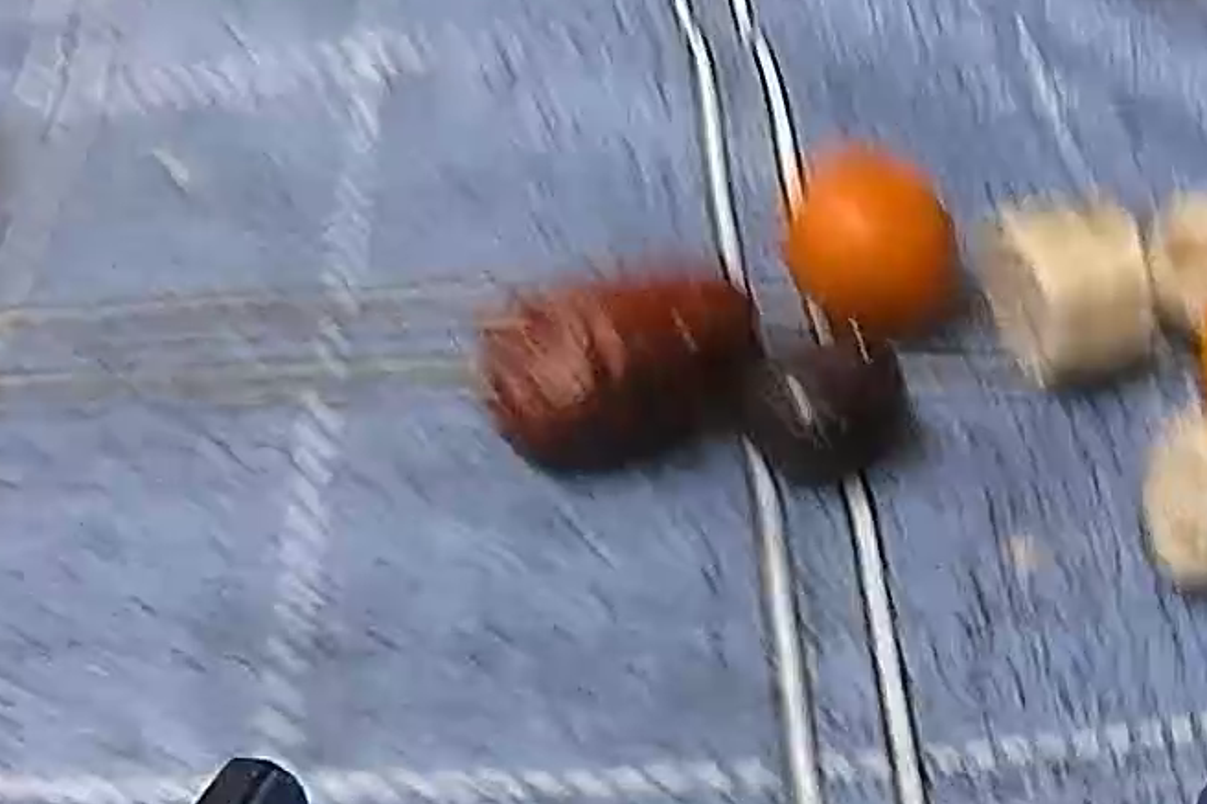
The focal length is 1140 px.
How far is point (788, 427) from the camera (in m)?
0.177
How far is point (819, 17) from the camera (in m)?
0.265
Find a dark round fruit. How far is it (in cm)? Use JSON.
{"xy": [827, 411], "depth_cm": 17.5}
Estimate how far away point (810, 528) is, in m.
0.178
